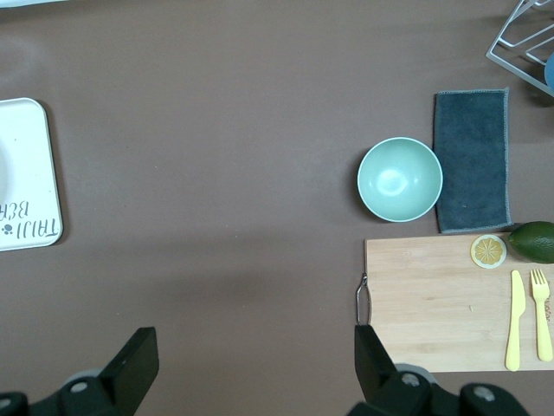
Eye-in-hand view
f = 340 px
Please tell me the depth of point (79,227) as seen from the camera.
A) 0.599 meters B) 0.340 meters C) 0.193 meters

A

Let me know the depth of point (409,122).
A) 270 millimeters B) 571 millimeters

B

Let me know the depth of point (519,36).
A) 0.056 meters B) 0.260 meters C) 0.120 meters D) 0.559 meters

D

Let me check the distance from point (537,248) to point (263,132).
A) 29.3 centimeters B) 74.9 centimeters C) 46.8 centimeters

C

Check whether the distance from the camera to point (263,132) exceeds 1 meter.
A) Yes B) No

B

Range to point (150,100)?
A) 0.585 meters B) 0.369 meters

A

